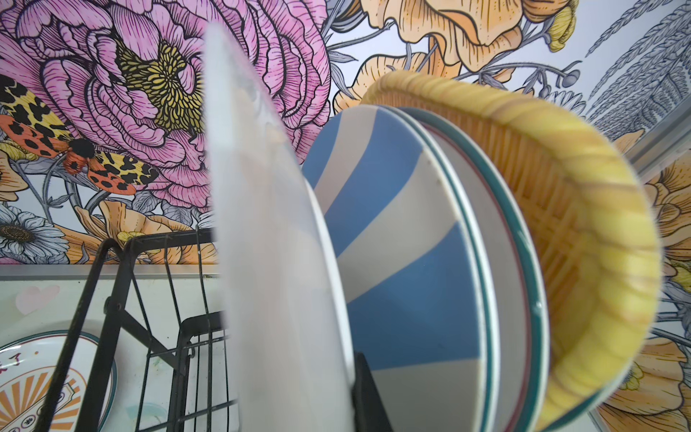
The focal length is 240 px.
> what is distance between the yellow woven plate at column 580, row 224 and the spot at column 565, row 19
Round it. Use a full sentence.
The vector from the yellow woven plate at column 580, row 224 to the spot at column 565, row 19 has a length of 14 inches.
> Work out which of the spot at column 550, row 357 and the spot at column 616, row 27 is closer to the camera. Use a full sentence.
Out of the spot at column 550, row 357 and the spot at column 616, row 27, closest to the camera is the spot at column 550, row 357.
> Quick one: depth of the yellow woven plate at column 580, row 224? Round it. Use a full sentence.
The yellow woven plate at column 580, row 224 is at a depth of 3 inches.
